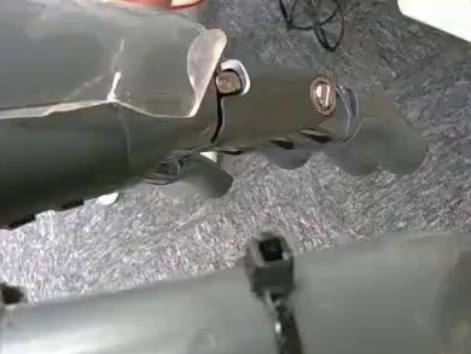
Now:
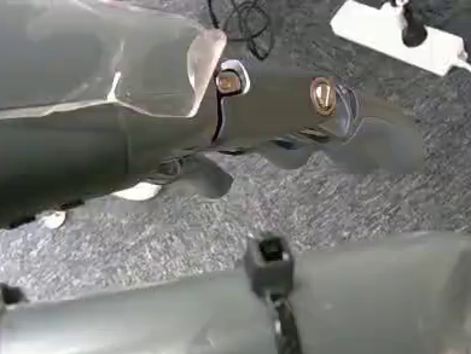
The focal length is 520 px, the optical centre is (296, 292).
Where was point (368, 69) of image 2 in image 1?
[436, 52]
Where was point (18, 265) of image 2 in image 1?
[72, 239]
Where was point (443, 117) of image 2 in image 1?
out of view
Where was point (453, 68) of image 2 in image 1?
out of view
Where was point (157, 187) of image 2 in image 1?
hidden
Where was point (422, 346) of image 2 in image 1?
moved
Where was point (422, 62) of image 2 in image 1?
out of view
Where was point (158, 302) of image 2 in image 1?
moved
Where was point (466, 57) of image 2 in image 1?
out of view
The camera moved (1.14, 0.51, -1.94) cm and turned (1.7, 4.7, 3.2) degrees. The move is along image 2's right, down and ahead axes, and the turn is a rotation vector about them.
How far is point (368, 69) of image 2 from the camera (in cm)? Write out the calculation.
Same point in image 1: (436, 52)
Lens distortion: small
With the camera's turn undone = (436, 52) rotated by (-1.7, -4.7, -3.2) degrees = (377, 68)
Shift in x = 377 - 368 = 9 px, too small to triangulate
Depth by eye ≈ 80.7 cm
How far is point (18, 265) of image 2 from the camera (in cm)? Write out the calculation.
Same point in image 1: (72, 239)
Lens distortion: small
With the camera's turn undone = (72, 239) rotated by (-1.7, -4.7, -3.2) degrees = (18, 267)
Shift in y = 267 - 265 = 2 px, too small to triangulate
Depth by eye ≈ 95.5 cm
